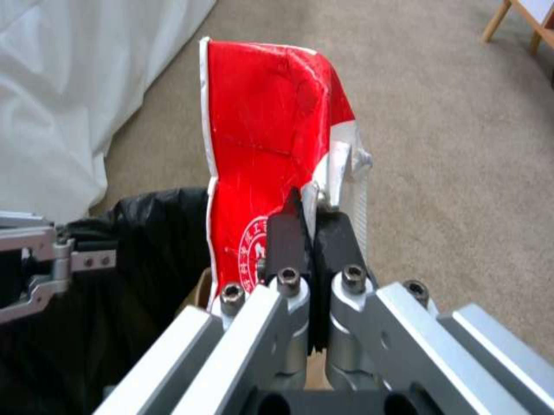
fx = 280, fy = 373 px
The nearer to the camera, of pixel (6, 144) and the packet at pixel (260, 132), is the packet at pixel (260, 132).
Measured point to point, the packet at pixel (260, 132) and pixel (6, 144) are 49.9 centimetres apart.
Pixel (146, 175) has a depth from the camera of 68.2 centimetres.
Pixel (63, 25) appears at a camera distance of 55.5 centimetres.
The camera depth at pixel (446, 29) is 129.1 centimetres.
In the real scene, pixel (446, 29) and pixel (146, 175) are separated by 137.9 centimetres, point to point.
